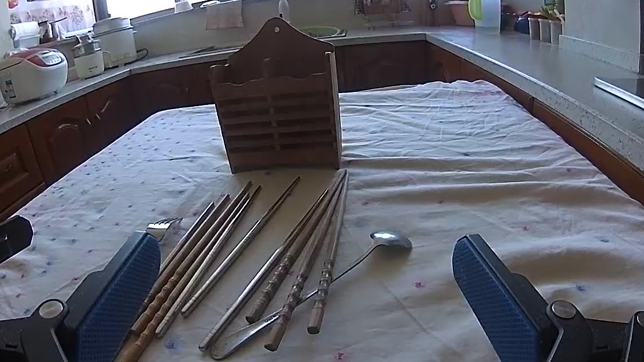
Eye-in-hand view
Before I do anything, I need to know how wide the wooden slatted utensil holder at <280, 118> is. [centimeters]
Somewhere near 14.8 cm.
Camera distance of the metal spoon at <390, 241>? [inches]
It's about 10.6 in away.
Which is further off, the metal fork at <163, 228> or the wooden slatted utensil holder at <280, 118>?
Farther: the wooden slatted utensil holder
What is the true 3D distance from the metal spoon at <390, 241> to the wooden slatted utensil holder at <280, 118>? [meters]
I'd say 0.201 m.
